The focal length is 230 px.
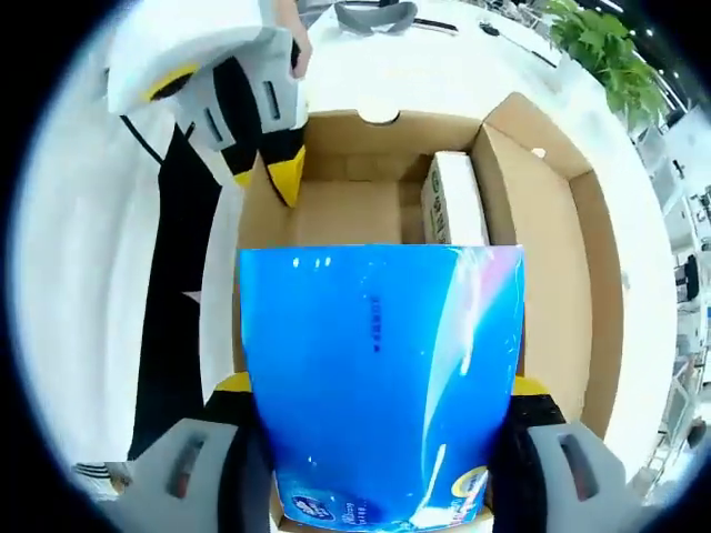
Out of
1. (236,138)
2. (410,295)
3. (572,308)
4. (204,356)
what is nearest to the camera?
(410,295)

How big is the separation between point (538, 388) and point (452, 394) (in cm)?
5.2

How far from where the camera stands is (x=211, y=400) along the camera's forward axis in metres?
0.065

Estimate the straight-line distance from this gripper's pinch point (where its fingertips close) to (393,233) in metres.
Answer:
0.117

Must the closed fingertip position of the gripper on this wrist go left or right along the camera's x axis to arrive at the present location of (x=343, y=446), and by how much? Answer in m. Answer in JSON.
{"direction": "left", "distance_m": 0.021}

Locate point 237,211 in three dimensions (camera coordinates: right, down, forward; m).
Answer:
(-0.141, -0.062, 0.208)

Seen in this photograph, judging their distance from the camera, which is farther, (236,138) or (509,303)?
(236,138)

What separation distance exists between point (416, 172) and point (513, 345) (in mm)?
172

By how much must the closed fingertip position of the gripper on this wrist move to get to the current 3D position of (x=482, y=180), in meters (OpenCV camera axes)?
(0.064, -0.119, 0.015)

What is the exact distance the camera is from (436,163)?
0.156 meters

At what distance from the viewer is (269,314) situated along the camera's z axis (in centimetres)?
6.6

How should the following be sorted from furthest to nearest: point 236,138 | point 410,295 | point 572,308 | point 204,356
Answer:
point 204,356
point 572,308
point 236,138
point 410,295

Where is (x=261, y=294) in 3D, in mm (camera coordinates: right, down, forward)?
(-35, 7, 67)

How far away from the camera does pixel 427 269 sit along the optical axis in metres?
0.064

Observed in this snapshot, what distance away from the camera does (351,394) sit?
0.061 meters

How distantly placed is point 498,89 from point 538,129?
0.146 feet

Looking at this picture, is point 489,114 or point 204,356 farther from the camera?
point 204,356

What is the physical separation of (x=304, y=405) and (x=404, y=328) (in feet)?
0.129

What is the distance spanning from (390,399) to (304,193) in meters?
0.195

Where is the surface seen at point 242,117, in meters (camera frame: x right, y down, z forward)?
(-0.078, -0.092, 0.101)

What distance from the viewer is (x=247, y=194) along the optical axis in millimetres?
116

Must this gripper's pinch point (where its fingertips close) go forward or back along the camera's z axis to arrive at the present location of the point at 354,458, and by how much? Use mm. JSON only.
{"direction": "back", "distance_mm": 69}

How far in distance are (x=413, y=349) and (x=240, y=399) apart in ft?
0.223

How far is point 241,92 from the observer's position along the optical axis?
8.7 centimetres

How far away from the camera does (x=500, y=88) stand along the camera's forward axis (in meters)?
0.115

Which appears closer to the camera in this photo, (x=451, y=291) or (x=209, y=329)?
(x=451, y=291)

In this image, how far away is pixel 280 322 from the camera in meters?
0.065
